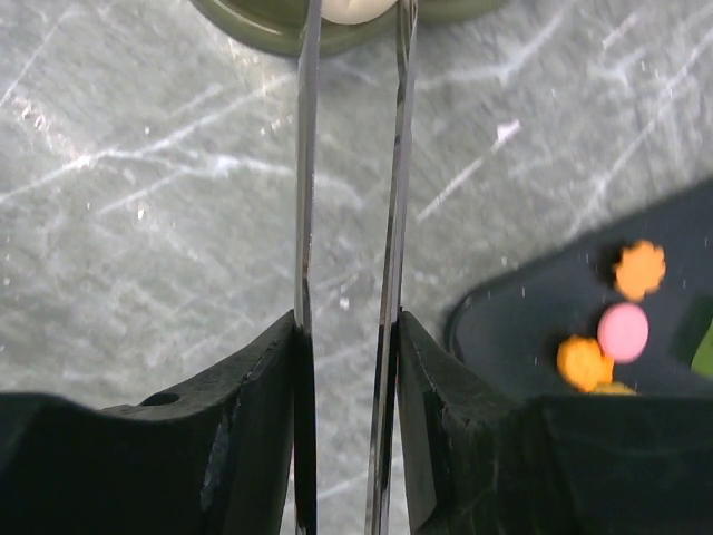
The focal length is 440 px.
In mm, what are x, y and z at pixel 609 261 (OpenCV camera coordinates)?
(191, -3, 339)

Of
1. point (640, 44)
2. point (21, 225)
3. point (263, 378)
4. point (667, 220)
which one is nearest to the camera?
point (263, 378)

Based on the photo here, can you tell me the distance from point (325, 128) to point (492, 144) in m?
0.12

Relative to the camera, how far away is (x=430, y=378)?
0.09 metres

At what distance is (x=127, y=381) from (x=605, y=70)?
1.285 feet

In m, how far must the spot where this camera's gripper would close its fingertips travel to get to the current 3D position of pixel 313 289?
0.15

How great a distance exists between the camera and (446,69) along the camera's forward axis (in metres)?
0.28

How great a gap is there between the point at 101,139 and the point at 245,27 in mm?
107

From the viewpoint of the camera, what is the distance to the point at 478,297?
321mm

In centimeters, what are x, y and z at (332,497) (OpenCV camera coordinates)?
(-2.6, 18.3, 34.3)

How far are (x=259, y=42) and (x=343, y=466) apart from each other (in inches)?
11.86

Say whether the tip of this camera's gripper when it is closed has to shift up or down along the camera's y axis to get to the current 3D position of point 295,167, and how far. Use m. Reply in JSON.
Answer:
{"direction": "up", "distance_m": 0.081}

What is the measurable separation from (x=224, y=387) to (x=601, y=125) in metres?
0.33

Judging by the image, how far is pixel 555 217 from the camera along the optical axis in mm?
323

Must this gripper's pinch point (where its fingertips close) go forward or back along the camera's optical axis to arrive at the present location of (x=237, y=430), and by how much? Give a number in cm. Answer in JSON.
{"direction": "back", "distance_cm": 7.6}

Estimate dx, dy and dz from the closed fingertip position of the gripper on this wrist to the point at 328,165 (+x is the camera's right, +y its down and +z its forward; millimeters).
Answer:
(-19, -83, 134)

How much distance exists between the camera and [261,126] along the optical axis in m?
0.27

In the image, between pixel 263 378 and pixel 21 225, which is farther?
pixel 21 225

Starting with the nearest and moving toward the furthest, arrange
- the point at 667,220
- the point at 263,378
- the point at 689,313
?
the point at 263,378
the point at 667,220
the point at 689,313

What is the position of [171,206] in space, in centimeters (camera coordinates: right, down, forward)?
(-12.1, -3.6, 27.1)

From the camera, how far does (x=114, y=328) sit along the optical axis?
28.2 cm

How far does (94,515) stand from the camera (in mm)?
41

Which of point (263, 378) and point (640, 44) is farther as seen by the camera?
point (640, 44)

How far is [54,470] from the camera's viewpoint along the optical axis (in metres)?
0.04

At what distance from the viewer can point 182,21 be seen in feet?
0.82

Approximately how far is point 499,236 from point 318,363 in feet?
0.53

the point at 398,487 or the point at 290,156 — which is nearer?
the point at 290,156
